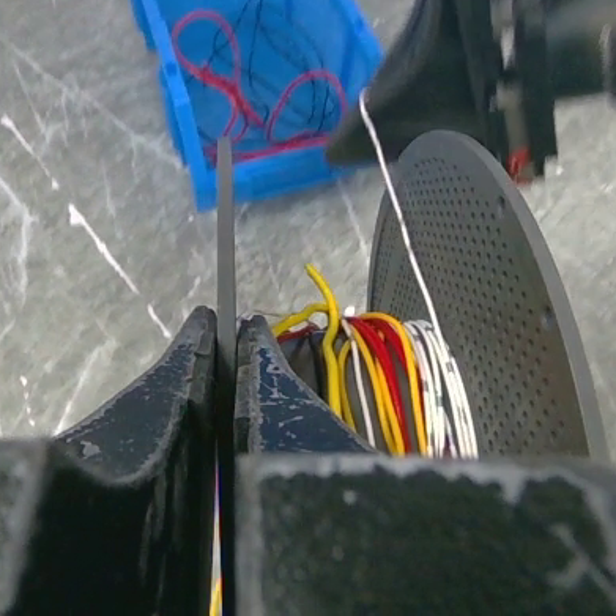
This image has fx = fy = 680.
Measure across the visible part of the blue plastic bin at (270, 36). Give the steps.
Physical span ≈ 15.6 cm
Endpoints: (157, 71), (358, 9)
Apparent span = √((358 - 157)² + (71 - 9)²) = 210 px
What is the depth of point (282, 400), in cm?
9.3
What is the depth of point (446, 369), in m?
0.180
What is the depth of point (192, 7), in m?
0.624
